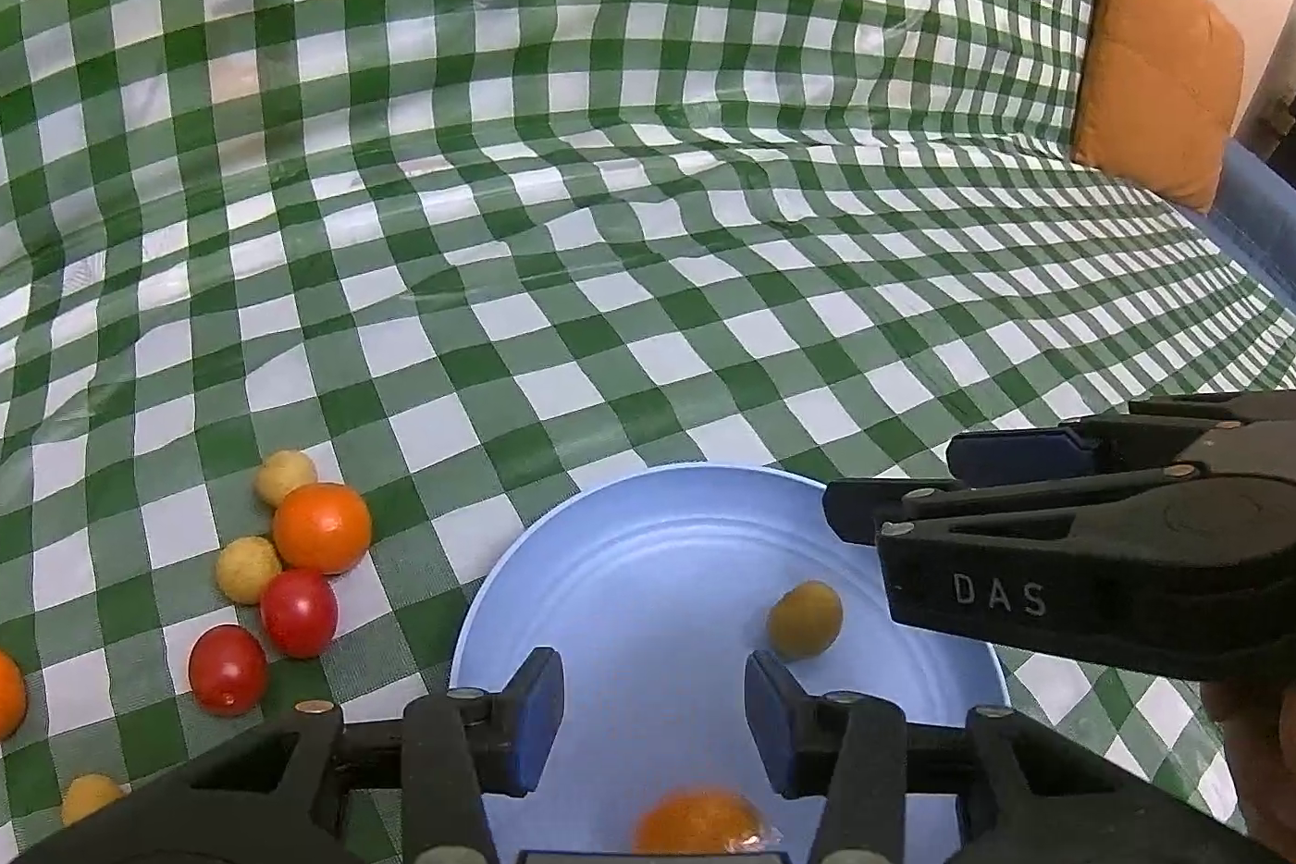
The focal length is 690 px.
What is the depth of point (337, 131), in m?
0.39
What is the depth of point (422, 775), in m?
0.07
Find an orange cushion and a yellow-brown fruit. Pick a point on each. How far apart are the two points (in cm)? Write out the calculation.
Orange cushion: at (1158, 67), depth ≈ 68.4 cm
Yellow-brown fruit: at (804, 619), depth ≈ 25.0 cm
Offset in the image plane ≈ 100.2 cm
Depth offset = 68.4 - 25.0 = 43.4 cm
Distance = sqrt(offset in the image plane^2 + depth offset^2) = sqrt(100.2^2 + 43.4^2) = 109.2 cm
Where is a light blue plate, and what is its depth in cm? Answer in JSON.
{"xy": [659, 548], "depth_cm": 27.2}
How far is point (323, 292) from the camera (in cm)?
33.0
